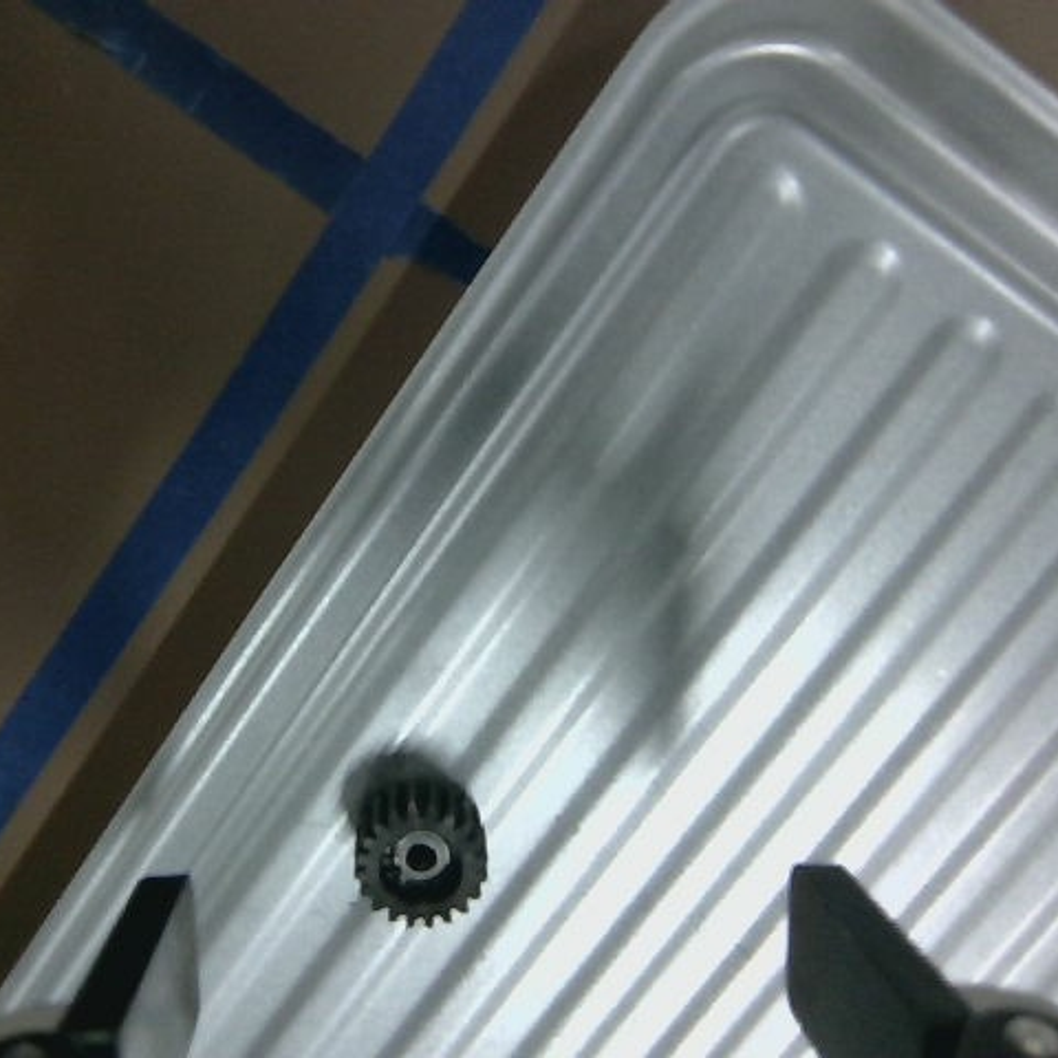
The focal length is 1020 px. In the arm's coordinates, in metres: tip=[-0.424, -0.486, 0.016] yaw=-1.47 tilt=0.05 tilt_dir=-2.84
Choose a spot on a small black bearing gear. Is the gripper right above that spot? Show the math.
Small black bearing gear: pixel (422, 858)
Going straight down, the gripper lands at: (487, 900)
Error right in the picture ≈ -0.011 m
Error up in the picture ≈ 0.005 m
Picture right, in the arm's axes = (cos(yaw), sin(yaw)) = (cos(-1.47), sin(-1.47)) = (0.101, -0.995)
Picture up, in the arm's axes = (-sin(yaw), cos(yaw)) = (0.995, 0.101)
Move = error right * picture right + error up * picture up = -0.011 * (0.101, -0.995) + 0.005 * (0.995, 0.101) = (0.004, 0.011) m
Target = tip + move = (-0.424, -0.486) + (0.004, 0.011) = (-0.420, -0.475) m
Length of the move = sqrt(0.004^2 + 0.011^2) = 0.012 m
Lined up (within 0.02 m)? 0.012 < 0.02, so yes
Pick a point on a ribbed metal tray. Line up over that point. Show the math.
Ribbed metal tray: pixel (717, 541)
Going straight down, the gripper lands at: (487, 900)
Error right in the picture ≈ 0.038 m
Error up in the picture ≈ 0.055 m
Picture right, in the arm's axes = (cos(yaw), sin(yaw)) = (cos(-1.47), sin(-1.47)) = (0.101, -0.995)
Picture up, in the arm's axes = (-sin(yaw), cos(yaw)) = (0.995, 0.101)
Move = error right * picture right + error up * picture up = 0.038 * (0.101, -0.995) + 0.055 * (0.995, 0.101) = (0.059, -0.032) m
Target = tip + move = (-0.424, -0.486) + (0.059, -0.032) = (-0.365, -0.518) m
Length of the move = sqrt(0.059^2 + (-0.032)^2) = 0.067 m
Lined up already (within 0.02 m)? 0.067 >= 0.02, so no
